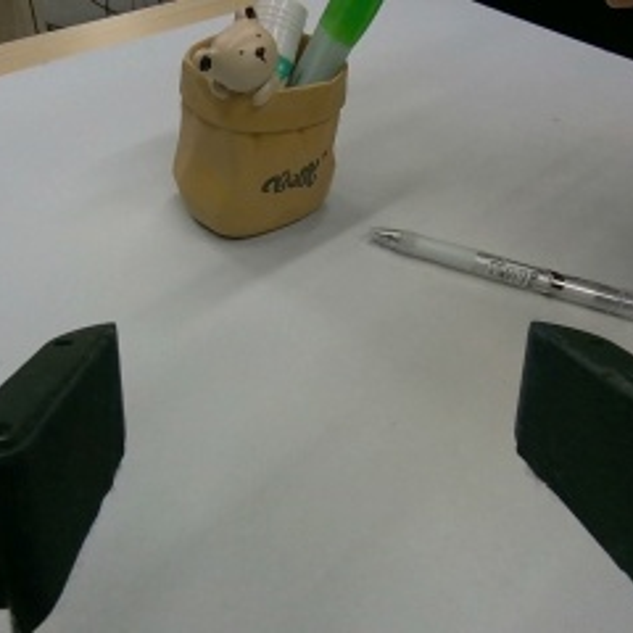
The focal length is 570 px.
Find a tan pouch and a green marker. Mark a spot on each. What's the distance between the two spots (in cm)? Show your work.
Tan pouch: at (254, 151), depth ~ 25.7 cm
Green marker: at (328, 56), depth ~ 26.8 cm
Difference in the image plane ~ 5.9 cm
Depth difference = 26.8 - 25.7 = 1.1 cm
Straight-line distance = sqrt(difference in the image plane**2 + depth difference**2) = sqrt(5.9**2 + 1.1**2) = 6.0 cm
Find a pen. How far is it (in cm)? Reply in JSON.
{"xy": [629, 304], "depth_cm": 27.1}
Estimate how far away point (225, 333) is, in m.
0.251
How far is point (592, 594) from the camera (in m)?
0.187
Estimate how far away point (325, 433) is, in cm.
22.1
